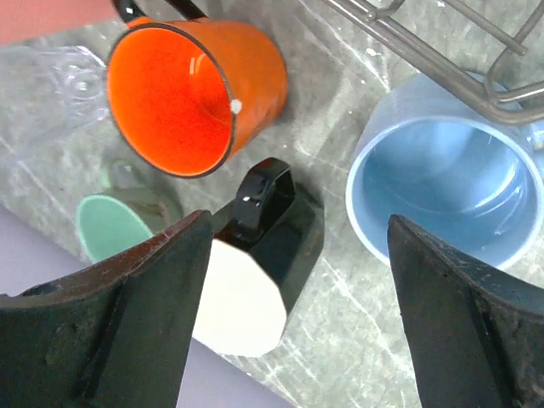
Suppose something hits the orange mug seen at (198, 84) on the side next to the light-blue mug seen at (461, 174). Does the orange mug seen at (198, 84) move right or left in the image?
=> left
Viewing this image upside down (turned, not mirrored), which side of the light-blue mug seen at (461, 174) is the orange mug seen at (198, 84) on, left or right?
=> right
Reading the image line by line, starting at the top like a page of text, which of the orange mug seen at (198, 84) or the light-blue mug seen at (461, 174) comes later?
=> the light-blue mug
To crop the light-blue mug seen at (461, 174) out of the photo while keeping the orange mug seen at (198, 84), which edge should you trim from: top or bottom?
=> bottom
